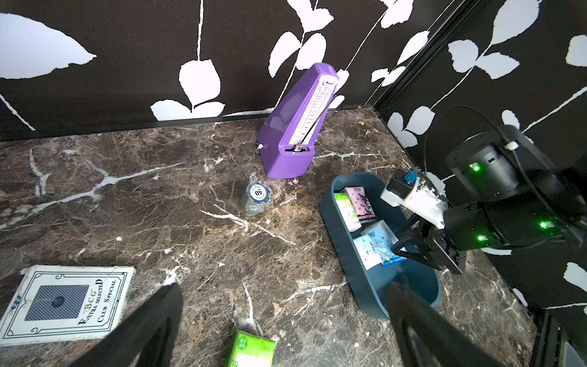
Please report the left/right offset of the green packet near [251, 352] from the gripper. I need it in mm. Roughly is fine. 43 left
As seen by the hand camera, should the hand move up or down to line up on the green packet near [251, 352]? down
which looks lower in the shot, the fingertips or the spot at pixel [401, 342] the spot at pixel [401, 342]
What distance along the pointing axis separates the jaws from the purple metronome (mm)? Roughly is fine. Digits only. 293
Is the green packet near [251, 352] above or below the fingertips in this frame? below
